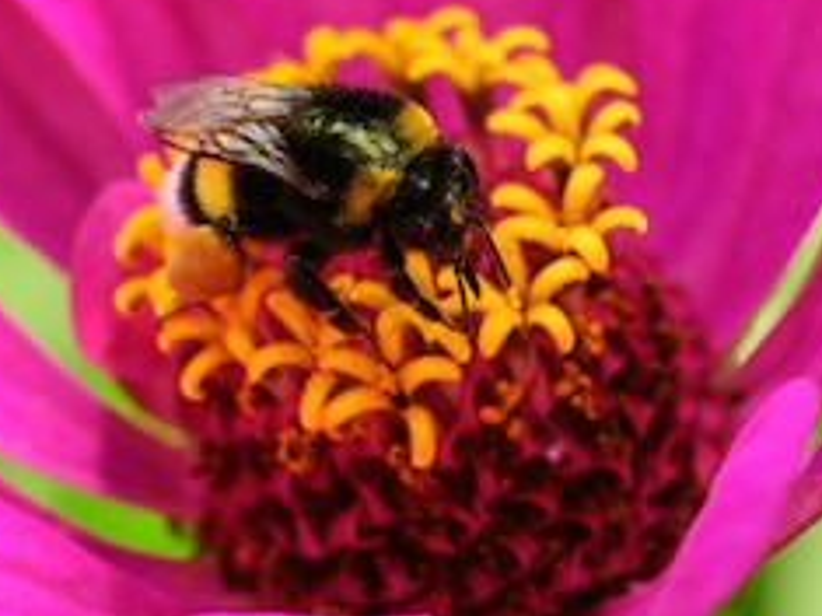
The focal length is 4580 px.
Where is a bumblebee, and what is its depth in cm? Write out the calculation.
Pixel: (323, 180)
Opposite edges: (141, 113), (494, 250)
Span in pixels = sqrt((494 - 141)**2 + (250 - 113)**2) = 379 px
Real span ~ 1.5 cm
Depth = focal length * real span / span in pixels = 4580 * 1.5 / 379 = 18.1 cm
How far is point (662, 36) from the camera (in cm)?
19.1
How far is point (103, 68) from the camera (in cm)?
19.0
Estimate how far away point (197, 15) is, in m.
0.193
